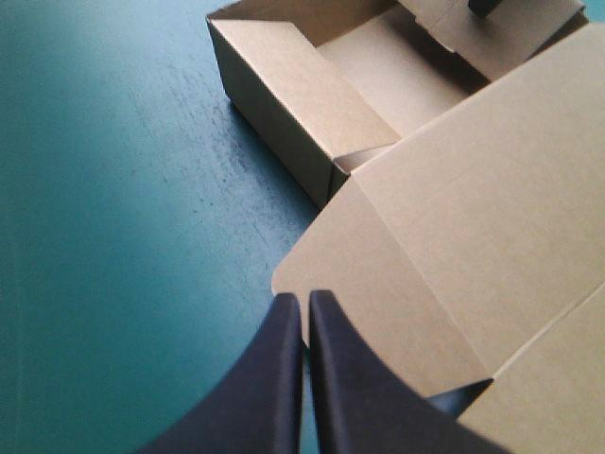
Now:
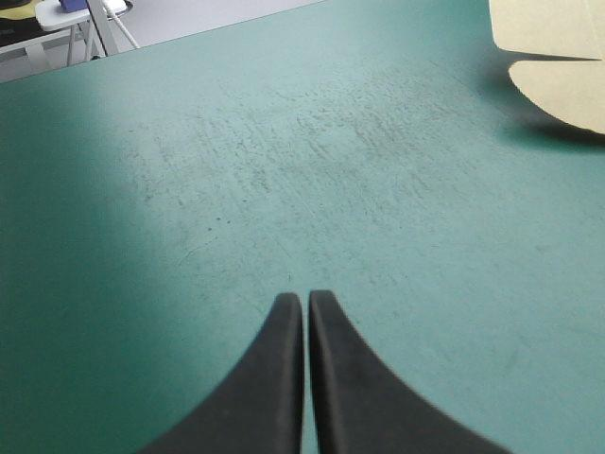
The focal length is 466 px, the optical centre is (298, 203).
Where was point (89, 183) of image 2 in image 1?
[72, 149]
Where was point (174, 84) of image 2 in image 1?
[140, 14]
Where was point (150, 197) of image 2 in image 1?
[135, 170]
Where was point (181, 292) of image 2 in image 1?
[175, 277]
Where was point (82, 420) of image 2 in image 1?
[112, 388]
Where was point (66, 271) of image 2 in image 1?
[71, 251]
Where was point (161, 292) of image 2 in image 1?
[158, 276]
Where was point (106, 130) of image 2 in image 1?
[76, 77]
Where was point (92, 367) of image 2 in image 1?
[111, 344]
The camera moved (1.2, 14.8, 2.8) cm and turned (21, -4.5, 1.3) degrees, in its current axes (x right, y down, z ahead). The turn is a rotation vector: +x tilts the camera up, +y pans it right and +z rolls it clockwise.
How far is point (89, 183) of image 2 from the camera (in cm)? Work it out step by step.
In image 1: (72, 149)
Lens distortion: small
Without the rotation = (72, 149) rotated by (-21, 4.5, -1.3) degrees = (111, 326)
Shift in y = 326 − 183 = 143 px
Pixels from centre = 326 − 203 = 123 px
Depth = (focal length × move down − pixels from centre × move ahead) ÷ shift = (466 × 14.8 − 123 × 2.8) ÷ 143 = (6896.8 − 344.4) ÷ 143 = 6552.4 ÷ 143 = 45.8 cm
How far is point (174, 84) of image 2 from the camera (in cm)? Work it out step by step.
In image 1: (140, 14)
Lens distortion: small
Without the rotation = (140, 14) rotated by (-21, 4.5, -1.3) degrees = (188, 199)
Shift in y = 199 − 84 = 115 px
Pixels from centre = 199 − 203 = -4 px
Depth = (focal length × move down − pixels from centre × move ahead) ÷ shift = (466 × 14.8 − (-4) × 2.8) ÷ 115 = (6896.8 − (-11.2)) ÷ 115 = 6908 ÷ 115 = 60.1 cm
